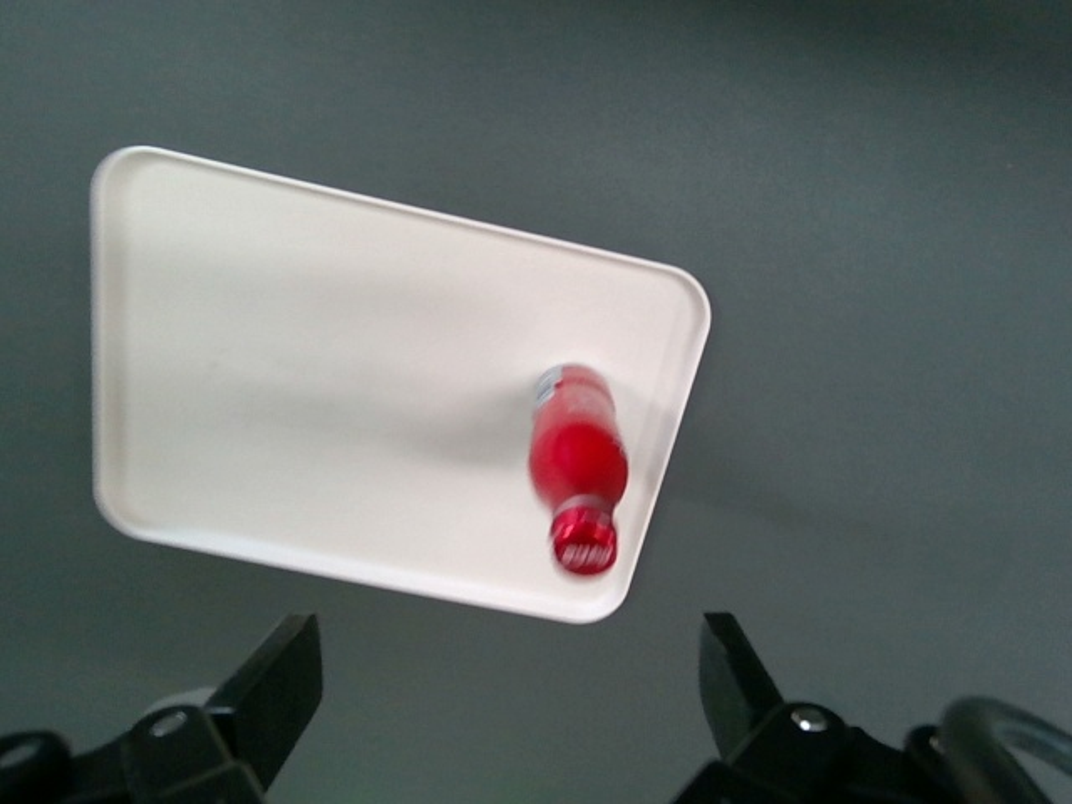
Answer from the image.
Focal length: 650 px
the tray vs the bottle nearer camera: the bottle
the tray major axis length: 39 centimeters
